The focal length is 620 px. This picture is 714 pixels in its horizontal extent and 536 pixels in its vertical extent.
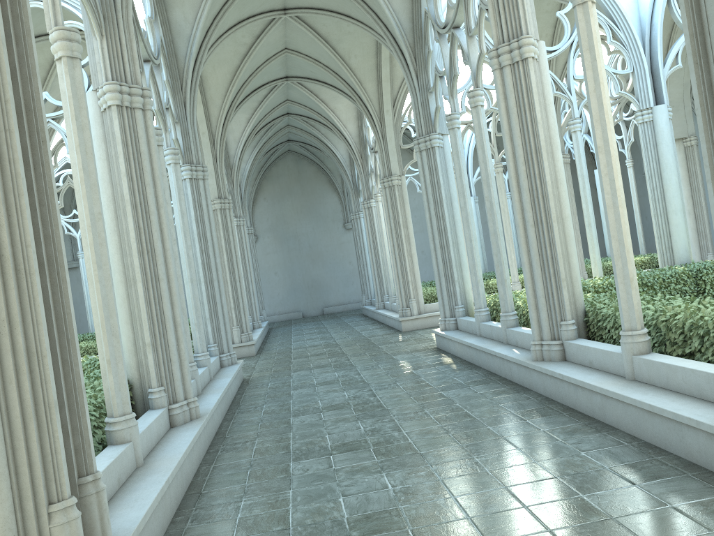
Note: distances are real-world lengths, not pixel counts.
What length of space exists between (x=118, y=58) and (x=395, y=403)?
16.8 ft

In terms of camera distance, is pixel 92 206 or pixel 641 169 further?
pixel 641 169

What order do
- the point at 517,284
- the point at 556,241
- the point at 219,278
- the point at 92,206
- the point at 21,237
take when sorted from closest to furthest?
the point at 21,237 < the point at 92,206 < the point at 556,241 < the point at 219,278 < the point at 517,284

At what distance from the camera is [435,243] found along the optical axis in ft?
38.7

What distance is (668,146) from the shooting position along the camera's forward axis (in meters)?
12.1

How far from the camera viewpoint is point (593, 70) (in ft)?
18.5

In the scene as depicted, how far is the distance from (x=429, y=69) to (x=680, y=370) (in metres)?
8.07

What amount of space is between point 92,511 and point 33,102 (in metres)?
2.28

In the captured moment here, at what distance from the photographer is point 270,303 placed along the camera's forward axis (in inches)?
1126

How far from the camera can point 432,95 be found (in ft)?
38.2

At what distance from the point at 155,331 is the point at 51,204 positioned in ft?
11.0

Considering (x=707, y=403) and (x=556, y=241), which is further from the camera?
(x=556, y=241)

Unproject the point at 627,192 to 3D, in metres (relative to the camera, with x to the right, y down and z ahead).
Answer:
(12.34, -3.42, 28.25)

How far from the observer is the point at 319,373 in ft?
36.7

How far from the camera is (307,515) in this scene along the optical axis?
14.7 ft

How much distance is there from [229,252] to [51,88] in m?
5.69

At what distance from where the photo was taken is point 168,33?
35.6 ft

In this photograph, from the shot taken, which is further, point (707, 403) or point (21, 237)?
point (707, 403)

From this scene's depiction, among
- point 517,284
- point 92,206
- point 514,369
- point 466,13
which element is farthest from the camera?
point 517,284

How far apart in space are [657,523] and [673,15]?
1197 centimetres

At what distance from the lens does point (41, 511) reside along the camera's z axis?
2951mm

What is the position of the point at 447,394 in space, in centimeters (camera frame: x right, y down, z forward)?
(114, 160, 782)

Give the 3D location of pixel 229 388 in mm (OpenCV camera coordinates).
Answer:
(-1964, 1846, 9492)
